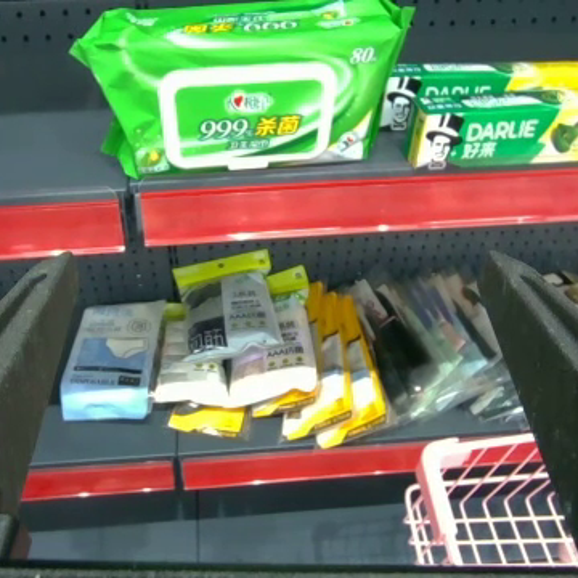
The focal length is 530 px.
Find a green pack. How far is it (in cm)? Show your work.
Location: (243, 82)
Opposite edges: (104, 95), (386, 79)
Span in the image = sqrt((386 - 104)^2 + (95 - 79)^2) = 282 px
Physical span: about 18.2 cm
Depth = focal length * physical span / span in the image = 530 * 18.2 / 282 = 34.2 cm
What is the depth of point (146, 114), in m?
0.342
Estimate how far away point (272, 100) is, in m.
0.335
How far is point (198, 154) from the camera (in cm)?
36.2
